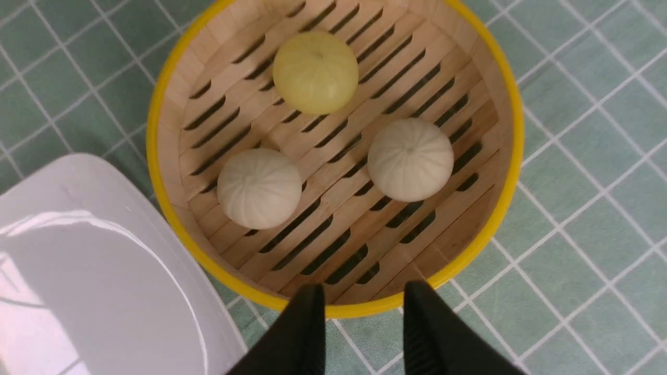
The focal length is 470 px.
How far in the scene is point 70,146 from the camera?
36.0 centimetres

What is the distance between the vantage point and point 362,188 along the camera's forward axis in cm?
31.8

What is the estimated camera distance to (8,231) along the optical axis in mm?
339

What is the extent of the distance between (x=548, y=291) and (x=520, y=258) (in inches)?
1.10

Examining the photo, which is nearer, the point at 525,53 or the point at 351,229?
the point at 351,229

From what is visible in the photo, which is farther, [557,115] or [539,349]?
[557,115]

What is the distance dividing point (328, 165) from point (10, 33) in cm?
29.1

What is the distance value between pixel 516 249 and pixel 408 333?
0.243 m

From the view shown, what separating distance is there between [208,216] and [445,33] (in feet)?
0.660

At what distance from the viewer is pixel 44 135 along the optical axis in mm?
363

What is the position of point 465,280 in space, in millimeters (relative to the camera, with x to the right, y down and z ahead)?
(84, 58, 325)

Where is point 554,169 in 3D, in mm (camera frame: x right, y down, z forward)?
(150, -19, 339)

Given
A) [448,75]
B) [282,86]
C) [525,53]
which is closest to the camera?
[282,86]

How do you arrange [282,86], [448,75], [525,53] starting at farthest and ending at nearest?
[525,53] > [448,75] > [282,86]

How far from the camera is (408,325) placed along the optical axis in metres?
0.107

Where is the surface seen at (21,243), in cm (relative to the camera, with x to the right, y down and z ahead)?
(-23.1, 3.4, 34.0)

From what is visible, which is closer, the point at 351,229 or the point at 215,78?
the point at 351,229

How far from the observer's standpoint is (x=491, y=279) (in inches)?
12.78

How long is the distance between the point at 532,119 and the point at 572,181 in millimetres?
53

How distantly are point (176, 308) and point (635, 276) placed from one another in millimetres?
311

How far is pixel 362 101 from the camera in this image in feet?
1.075

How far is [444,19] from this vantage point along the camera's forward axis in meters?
0.316

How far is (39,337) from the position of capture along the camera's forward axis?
0.327 m
